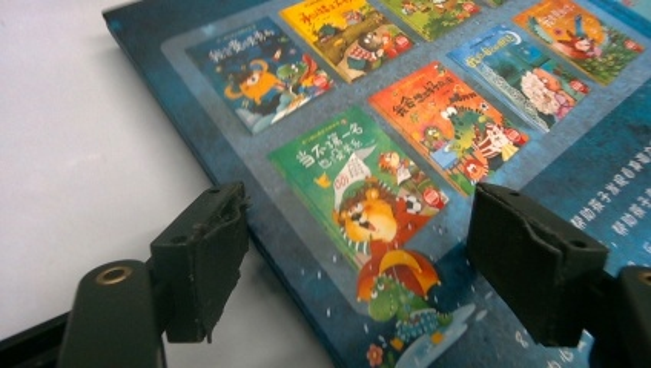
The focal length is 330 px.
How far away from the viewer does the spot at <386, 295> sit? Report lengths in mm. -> I'd estimate 98 mm.
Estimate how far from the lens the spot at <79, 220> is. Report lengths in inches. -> Maybe 4.3 in.
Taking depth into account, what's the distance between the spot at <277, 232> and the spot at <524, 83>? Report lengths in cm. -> That's roughly 12.1 cm.
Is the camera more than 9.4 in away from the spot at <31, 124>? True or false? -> false
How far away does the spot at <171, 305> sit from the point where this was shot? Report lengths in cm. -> Maybe 6.4 cm.
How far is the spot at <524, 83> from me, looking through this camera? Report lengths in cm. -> Around 14.1 cm.
